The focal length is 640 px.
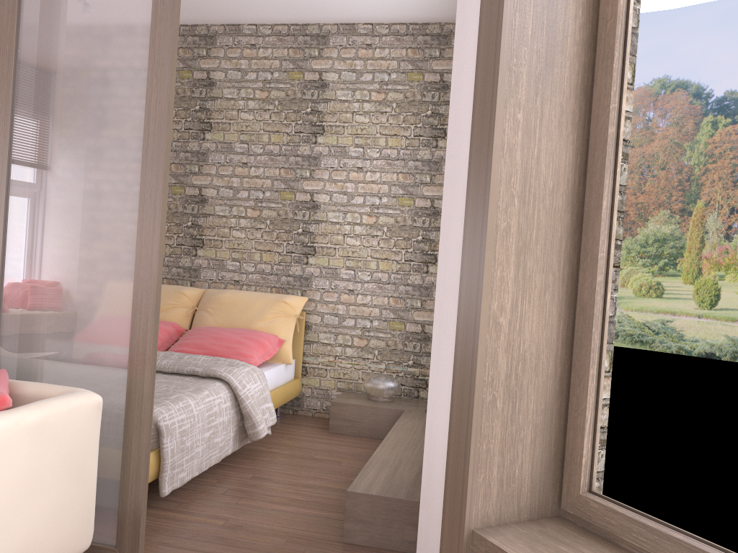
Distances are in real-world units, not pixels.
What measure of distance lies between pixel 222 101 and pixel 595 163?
407cm

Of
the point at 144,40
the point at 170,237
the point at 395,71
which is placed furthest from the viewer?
the point at 170,237

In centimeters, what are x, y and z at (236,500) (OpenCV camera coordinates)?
(-69, 117, 333)

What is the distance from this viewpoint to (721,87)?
173 cm

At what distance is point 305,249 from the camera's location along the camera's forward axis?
529 centimetres

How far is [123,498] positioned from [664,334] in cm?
203

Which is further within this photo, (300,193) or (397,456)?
(300,193)

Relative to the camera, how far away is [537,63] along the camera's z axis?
201 centimetres

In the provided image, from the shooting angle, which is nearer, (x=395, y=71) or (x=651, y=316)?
(x=651, y=316)

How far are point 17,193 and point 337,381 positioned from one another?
3.13 meters

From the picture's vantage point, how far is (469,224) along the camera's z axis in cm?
203

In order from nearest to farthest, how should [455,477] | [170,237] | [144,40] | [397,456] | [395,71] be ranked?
[455,477] → [144,40] → [397,456] → [395,71] → [170,237]

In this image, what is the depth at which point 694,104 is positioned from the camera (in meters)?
1.79

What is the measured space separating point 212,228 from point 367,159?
1458 millimetres

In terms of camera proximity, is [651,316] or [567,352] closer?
[651,316]

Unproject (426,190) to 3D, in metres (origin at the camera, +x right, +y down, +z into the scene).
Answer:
(0.46, -0.69, 5.09)

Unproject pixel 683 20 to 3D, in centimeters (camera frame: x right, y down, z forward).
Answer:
(91, -74, 184)

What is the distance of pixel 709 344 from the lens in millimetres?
1716

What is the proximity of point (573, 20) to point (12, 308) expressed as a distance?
2.38 metres

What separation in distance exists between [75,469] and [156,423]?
873 mm

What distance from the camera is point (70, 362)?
254 centimetres

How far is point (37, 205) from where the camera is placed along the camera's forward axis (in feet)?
8.44

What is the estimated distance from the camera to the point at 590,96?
2.12 metres
